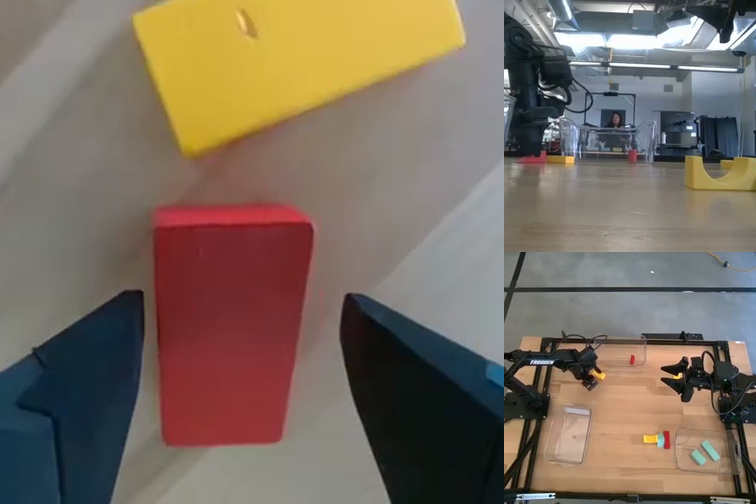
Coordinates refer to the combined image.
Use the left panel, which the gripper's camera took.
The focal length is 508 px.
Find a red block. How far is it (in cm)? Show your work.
Position in the image: (231, 322)
Edges: (157, 325), (299, 325)
Size in pixels = 299 - 157 = 142 px
True size: about 2.7 cm
Depth = focal length * true size / size in pixels = 508 * 2.7 / 142 = 9.7 cm
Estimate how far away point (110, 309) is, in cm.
9.1
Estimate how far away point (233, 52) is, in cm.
9.4
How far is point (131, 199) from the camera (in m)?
0.111
